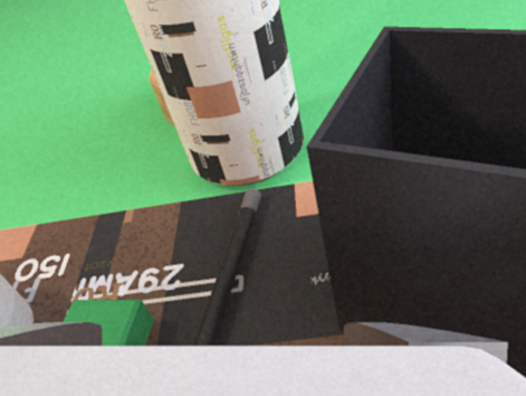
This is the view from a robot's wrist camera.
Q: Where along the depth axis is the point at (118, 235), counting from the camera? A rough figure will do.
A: 26 cm
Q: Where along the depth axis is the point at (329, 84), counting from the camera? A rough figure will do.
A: 32 cm
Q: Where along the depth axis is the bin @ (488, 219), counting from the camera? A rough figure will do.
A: 12 cm
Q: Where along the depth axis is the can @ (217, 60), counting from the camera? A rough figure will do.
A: 21 cm
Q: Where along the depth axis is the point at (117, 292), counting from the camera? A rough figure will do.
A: 23 cm
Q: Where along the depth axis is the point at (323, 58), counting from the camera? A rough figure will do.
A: 35 cm
